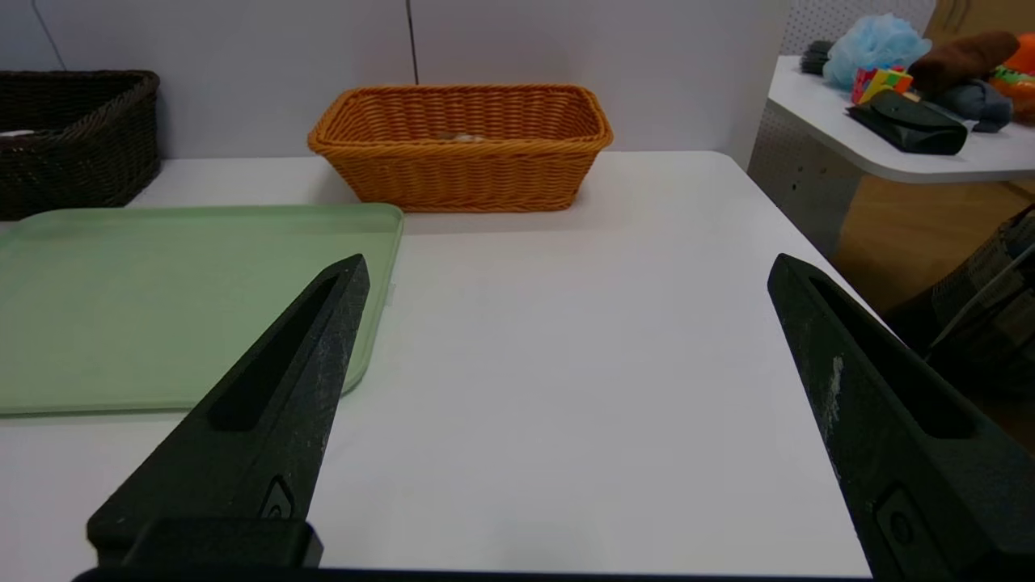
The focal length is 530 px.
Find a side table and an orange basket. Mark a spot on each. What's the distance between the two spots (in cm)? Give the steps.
Side table: pixel (930, 167), depth ≈ 65.2 cm
Orange basket: pixel (461, 173), depth ≈ 50.6 cm
Offset in the image plane ≈ 57.3 cm
Depth offset = 65.2 - 50.6 = 14.6 cm
Distance = sqrt(offset in the image plane^2 + depth offset^2) = sqrt(57.3^2 + 14.6^2) = 59.1 cm
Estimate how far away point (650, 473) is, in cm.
30.1
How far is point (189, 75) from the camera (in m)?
0.62
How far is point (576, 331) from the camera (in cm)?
39.9
